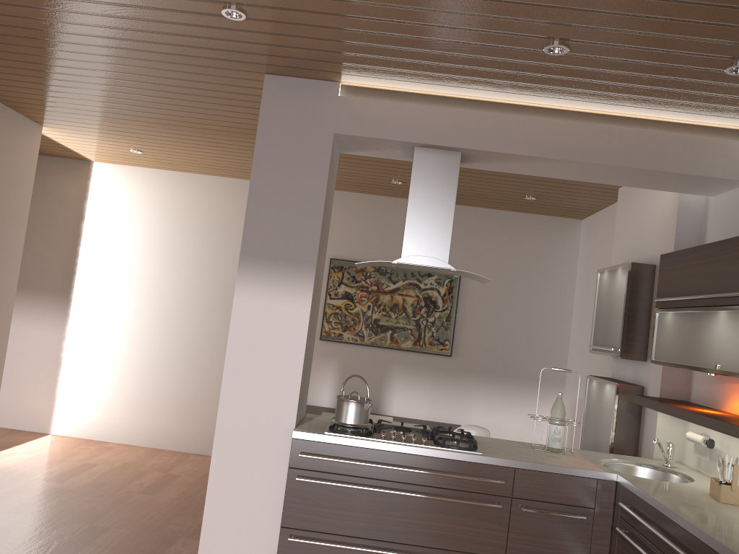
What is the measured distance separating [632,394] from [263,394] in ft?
7.36

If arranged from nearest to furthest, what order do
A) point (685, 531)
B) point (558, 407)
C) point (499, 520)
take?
point (685, 531)
point (499, 520)
point (558, 407)

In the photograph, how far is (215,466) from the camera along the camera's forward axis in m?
3.23

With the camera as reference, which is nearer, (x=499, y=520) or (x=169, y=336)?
(x=499, y=520)

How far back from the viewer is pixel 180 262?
6.28 metres

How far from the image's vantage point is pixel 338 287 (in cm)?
620

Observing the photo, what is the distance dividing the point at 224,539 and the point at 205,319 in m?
3.28

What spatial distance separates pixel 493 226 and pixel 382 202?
1.11m

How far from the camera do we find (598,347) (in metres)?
4.24

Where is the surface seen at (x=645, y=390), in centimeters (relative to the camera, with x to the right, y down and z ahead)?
(167, 69, 388)

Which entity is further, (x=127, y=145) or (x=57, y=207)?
(x=57, y=207)

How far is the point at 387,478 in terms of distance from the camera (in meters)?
3.12

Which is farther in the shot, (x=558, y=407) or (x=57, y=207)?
(x=57, y=207)

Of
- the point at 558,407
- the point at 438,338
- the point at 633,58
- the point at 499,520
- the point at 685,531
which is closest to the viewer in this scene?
the point at 685,531

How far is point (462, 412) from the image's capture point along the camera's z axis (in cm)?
611

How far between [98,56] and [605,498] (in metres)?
3.44

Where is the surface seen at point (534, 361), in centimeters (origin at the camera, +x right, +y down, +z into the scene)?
(158, 81, 612)

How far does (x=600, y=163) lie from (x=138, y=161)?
14.6 feet

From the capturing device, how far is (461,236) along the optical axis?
6.22 metres

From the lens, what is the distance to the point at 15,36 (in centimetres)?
327

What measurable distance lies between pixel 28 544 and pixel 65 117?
2.97m

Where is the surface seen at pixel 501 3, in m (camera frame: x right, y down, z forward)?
(0.48, -1.00, 2.34)

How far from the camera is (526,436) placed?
6.07m
